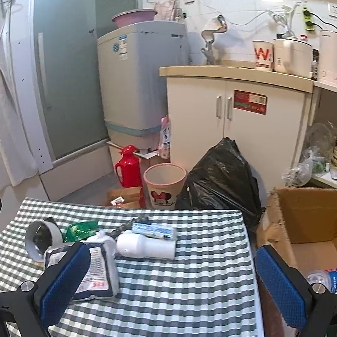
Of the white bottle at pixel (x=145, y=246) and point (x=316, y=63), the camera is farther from point (x=316, y=63).
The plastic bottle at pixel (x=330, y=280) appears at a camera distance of 21 centimeters.
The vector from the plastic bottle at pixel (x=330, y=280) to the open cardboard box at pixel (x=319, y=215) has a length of 13 centimeters.
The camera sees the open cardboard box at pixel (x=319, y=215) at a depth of 30 centimeters.
